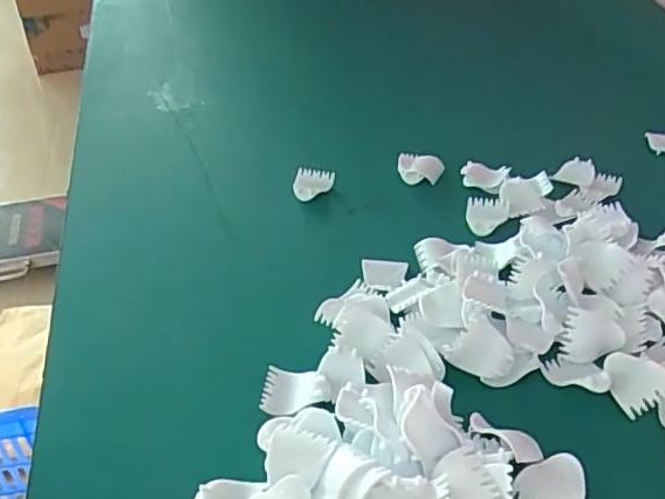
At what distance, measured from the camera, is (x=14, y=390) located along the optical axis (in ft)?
3.689

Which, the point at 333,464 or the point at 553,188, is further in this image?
the point at 553,188

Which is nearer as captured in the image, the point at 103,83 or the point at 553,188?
the point at 553,188

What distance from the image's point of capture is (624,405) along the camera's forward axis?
461 mm

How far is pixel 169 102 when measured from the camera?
80.8 cm

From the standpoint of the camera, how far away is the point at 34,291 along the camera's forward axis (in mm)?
1512

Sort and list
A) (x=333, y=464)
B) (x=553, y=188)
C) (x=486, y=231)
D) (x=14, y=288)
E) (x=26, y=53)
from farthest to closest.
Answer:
1. (x=26, y=53)
2. (x=14, y=288)
3. (x=553, y=188)
4. (x=486, y=231)
5. (x=333, y=464)

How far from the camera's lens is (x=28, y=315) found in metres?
1.319

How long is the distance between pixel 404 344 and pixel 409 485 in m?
0.132

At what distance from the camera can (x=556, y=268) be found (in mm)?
537

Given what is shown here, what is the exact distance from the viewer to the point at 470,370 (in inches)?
18.94

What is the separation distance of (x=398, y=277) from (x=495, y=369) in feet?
0.388

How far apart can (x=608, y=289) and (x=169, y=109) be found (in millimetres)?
530

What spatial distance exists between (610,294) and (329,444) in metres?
0.271

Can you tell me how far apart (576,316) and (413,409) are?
0.167 m

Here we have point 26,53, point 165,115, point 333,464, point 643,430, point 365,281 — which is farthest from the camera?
point 26,53

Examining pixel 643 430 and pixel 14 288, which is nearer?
pixel 643 430

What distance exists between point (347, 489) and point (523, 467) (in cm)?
11.6

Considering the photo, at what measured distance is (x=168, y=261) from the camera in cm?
63.7

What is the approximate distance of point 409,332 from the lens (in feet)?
1.604

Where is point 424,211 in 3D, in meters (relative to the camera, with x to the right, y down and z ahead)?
(0.096, -0.040, 0.701)

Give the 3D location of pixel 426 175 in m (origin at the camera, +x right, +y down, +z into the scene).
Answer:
(0.101, -0.080, 0.722)

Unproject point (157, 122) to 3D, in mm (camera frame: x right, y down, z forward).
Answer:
(-210, -152, 802)
